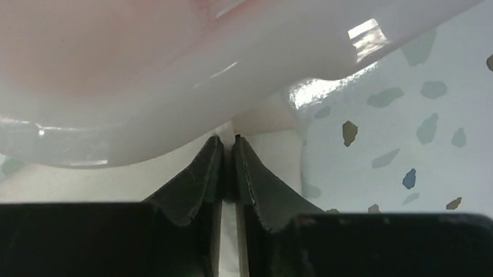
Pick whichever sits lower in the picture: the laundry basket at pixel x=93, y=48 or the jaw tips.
The jaw tips

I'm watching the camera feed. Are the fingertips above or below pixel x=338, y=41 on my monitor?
Below

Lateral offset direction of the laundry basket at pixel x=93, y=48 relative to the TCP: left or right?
Left

